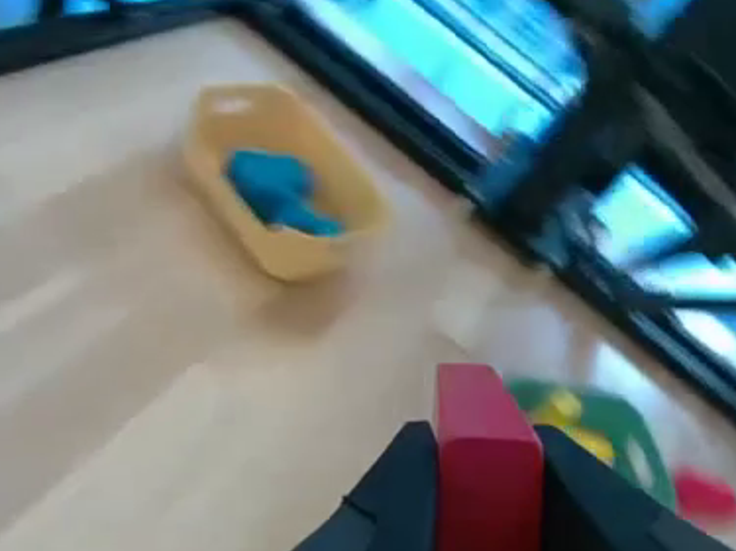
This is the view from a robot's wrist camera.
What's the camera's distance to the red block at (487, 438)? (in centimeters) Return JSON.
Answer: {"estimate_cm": 8.8}
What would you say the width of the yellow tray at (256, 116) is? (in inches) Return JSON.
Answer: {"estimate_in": 6.4}
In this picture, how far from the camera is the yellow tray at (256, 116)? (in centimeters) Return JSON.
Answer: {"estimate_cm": 49.8}
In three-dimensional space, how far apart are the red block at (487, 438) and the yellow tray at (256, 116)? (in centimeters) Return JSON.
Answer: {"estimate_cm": 47.5}
